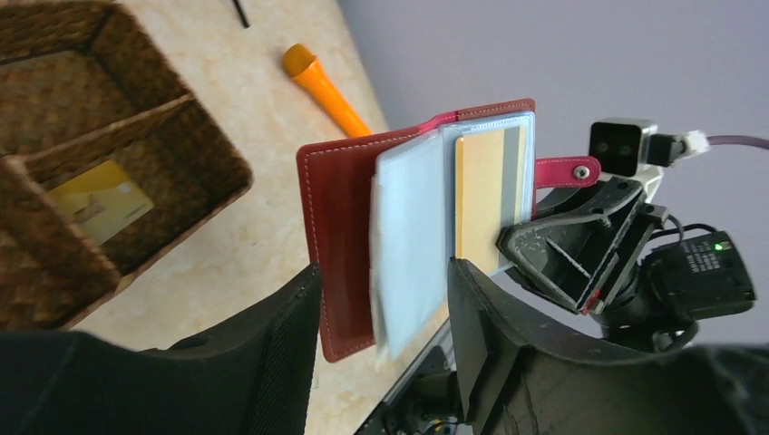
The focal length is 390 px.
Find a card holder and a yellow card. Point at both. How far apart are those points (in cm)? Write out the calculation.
Card holder: at (335, 163), depth ≈ 15.8 cm
Yellow card: at (102, 201), depth ≈ 33.1 cm
Offset in the image plane ≈ 22.4 cm
Depth offset = 33.1 − 15.8 = 17.3 cm
Total distance = √(offset in the image plane² + depth offset²) = √(22.4² + 17.3²) = 28.3 cm
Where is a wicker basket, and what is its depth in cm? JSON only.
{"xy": [100, 104], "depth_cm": 35.5}
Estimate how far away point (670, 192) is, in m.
0.639
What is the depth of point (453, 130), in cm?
19.4
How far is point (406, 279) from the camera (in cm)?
17.9
